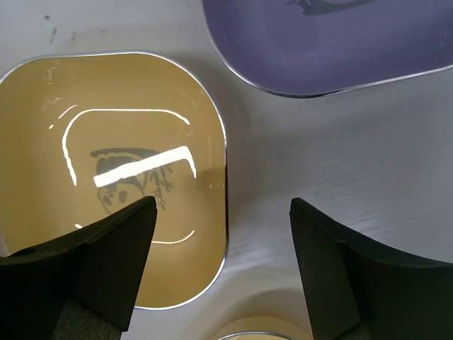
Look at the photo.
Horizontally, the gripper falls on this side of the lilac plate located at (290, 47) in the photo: left
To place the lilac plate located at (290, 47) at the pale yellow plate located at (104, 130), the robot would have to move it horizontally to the left in the image.
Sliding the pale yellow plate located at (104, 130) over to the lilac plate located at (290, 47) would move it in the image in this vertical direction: up.
